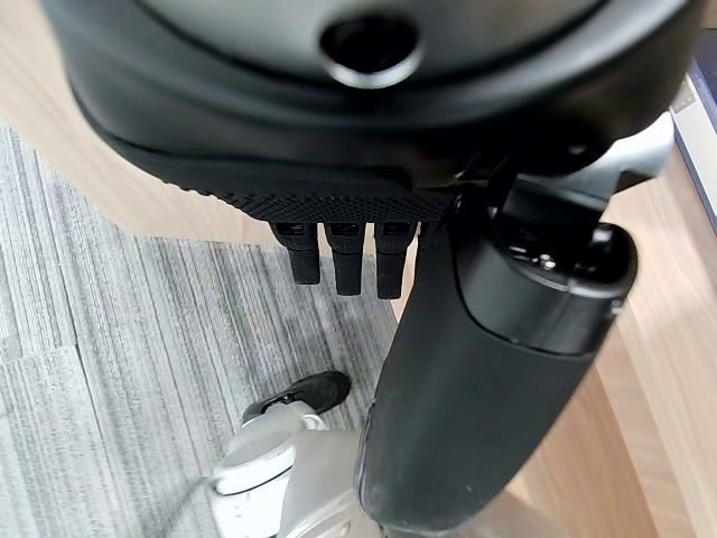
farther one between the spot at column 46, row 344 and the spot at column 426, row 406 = The spot at column 46, row 344.
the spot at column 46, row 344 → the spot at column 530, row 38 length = 29 inches.
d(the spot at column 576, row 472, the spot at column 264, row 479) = 22 inches.
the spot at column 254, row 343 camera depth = 23 inches.
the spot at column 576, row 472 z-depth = 23 inches.
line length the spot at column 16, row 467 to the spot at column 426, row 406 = 29 inches.
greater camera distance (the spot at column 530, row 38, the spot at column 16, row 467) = The spot at column 16, row 467.
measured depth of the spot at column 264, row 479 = 11 inches.
